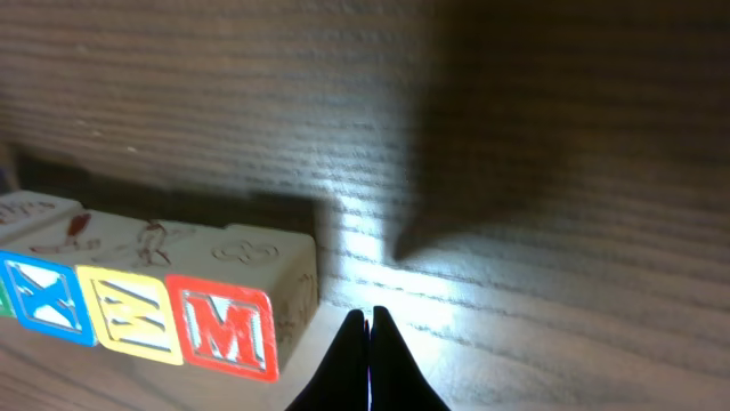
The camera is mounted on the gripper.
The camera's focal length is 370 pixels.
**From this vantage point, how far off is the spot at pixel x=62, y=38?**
approximately 0.111 m

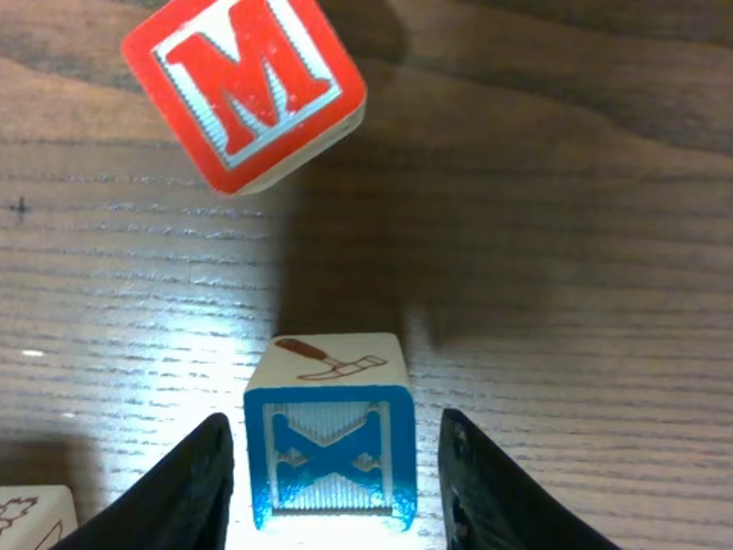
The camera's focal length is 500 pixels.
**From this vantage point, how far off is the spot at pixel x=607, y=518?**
approximately 0.127 m

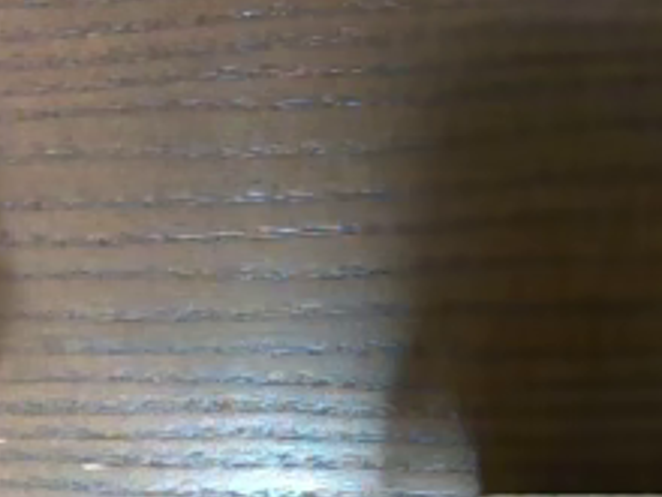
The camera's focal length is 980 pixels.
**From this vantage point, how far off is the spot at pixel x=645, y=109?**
approximately 0.118 m

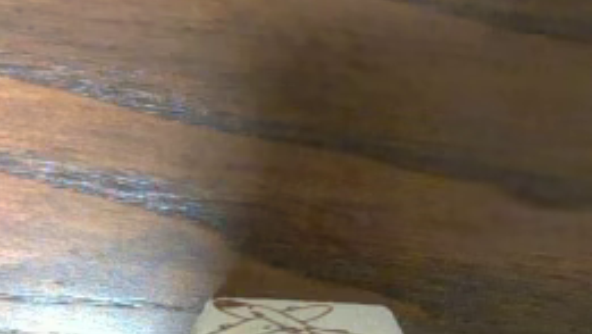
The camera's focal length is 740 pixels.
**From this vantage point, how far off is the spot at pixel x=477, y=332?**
approximately 0.117 m

